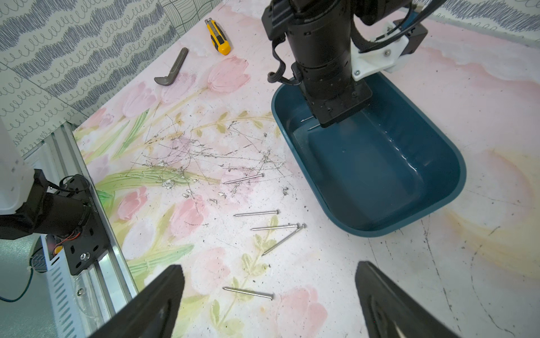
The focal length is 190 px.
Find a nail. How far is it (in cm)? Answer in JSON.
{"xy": [225, 288], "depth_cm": 27.2}
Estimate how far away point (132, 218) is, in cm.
35.4
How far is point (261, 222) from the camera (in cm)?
29.9
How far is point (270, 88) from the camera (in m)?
0.405
